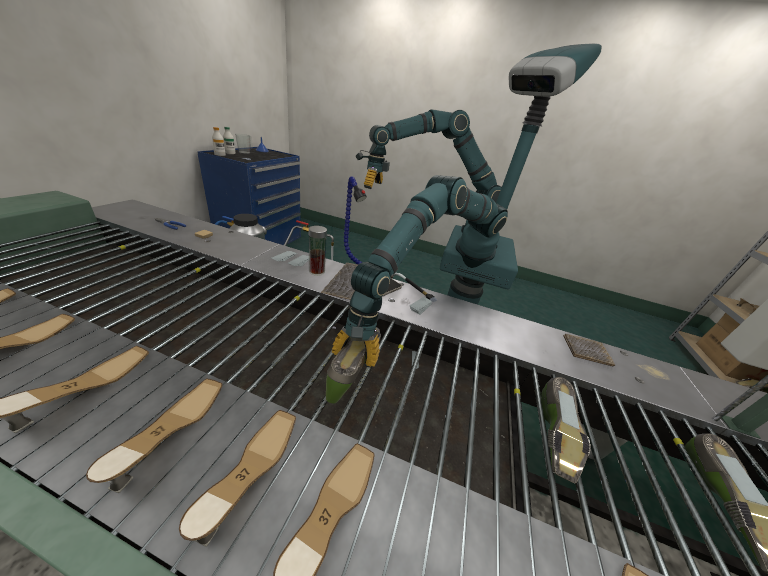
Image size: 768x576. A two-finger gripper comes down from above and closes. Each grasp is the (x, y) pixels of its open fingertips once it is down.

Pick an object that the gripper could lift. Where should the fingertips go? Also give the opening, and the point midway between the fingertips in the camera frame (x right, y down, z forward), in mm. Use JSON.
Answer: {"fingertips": [[226, 469], [269, 486]], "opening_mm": 87, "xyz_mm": [-246, 343, 508]}

